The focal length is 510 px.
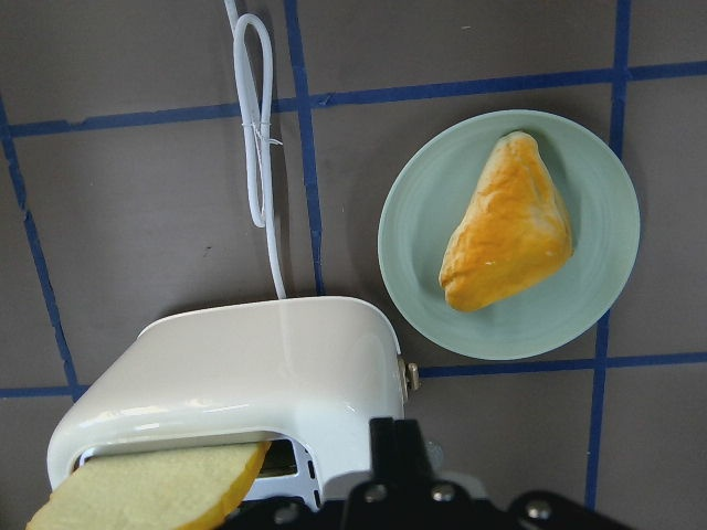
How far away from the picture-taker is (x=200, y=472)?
27.9 centimetres

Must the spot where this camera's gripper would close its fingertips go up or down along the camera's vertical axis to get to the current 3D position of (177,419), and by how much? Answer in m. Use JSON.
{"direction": "down", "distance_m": 0.033}

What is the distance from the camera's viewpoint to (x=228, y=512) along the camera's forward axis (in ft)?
0.851

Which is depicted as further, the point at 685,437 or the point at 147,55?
the point at 685,437

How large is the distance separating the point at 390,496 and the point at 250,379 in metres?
0.220

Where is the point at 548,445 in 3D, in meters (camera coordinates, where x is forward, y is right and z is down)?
(0.477, 0.176, 0.172)

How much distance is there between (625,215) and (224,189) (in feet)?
1.034

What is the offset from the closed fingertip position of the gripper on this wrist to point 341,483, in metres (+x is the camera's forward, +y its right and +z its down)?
(0.142, -0.022, 0.071)

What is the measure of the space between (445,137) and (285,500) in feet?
1.025

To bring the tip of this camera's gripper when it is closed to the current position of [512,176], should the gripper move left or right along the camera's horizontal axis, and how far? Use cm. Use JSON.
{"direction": "right", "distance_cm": 9.8}

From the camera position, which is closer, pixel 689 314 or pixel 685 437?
pixel 689 314

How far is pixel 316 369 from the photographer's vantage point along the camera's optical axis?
320 millimetres

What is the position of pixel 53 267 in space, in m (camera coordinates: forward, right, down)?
(0.446, -0.269, 0.005)

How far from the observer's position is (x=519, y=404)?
46.5cm

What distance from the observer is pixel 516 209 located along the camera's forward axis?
365 millimetres

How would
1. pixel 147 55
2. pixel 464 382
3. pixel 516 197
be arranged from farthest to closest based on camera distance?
pixel 464 382
pixel 147 55
pixel 516 197

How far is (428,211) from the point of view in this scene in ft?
1.346

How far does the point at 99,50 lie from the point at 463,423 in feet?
1.435

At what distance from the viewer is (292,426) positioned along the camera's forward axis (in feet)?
0.962

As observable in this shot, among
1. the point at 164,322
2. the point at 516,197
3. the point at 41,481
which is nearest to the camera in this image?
the point at 516,197

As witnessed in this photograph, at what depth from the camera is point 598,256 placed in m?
0.408

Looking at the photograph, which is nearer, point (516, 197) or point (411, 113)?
point (516, 197)

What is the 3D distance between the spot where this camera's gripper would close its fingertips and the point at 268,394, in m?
0.156

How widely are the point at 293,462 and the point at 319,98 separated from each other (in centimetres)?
26.1

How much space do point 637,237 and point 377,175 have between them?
0.204 m

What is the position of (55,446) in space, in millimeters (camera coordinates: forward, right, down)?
(311, -186, 113)

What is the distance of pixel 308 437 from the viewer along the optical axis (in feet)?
0.967
